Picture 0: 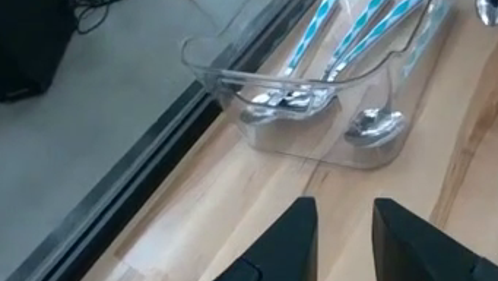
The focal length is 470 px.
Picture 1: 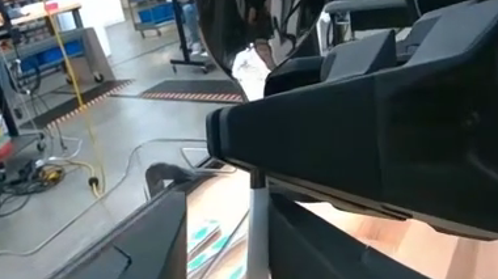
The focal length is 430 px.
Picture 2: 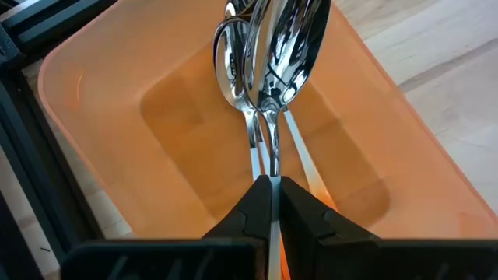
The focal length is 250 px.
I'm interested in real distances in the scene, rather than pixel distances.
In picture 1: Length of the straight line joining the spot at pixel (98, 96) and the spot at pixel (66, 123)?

~790 millimetres

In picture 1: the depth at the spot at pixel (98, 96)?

Somewhere near 4531 millimetres.

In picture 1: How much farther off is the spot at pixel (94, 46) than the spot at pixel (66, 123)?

Around 1061 millimetres, I think.

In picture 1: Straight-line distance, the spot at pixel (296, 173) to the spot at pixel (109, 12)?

Just about 6154 millimetres.

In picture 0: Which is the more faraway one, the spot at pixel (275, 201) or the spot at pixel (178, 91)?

The spot at pixel (178, 91) is the more distant one.

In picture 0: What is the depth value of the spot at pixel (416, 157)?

It's 356 millimetres away.

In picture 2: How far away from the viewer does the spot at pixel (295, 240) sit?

It's about 75 millimetres away.

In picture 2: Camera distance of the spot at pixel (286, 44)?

Its depth is about 94 millimetres.

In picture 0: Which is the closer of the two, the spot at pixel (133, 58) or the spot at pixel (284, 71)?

The spot at pixel (284, 71) is nearer the lens.

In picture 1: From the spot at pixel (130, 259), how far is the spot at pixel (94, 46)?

Straight line: 5270 millimetres.

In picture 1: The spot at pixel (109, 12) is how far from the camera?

Somewhere near 5656 millimetres.

